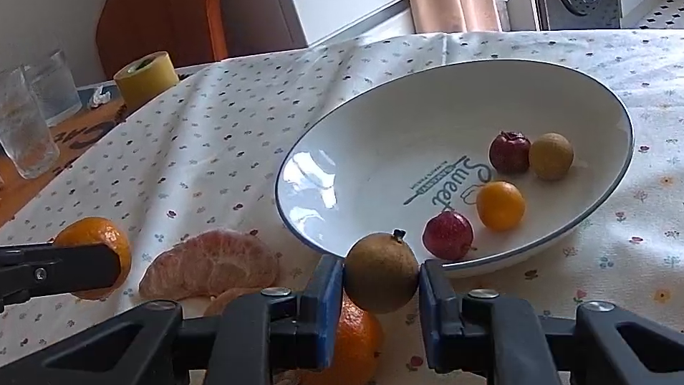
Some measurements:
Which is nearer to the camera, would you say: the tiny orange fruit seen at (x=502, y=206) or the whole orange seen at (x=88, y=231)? whole orange
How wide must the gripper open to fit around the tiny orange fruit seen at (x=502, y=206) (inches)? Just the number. 1.0
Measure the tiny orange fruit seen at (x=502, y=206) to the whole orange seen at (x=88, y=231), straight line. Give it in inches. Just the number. 7.8
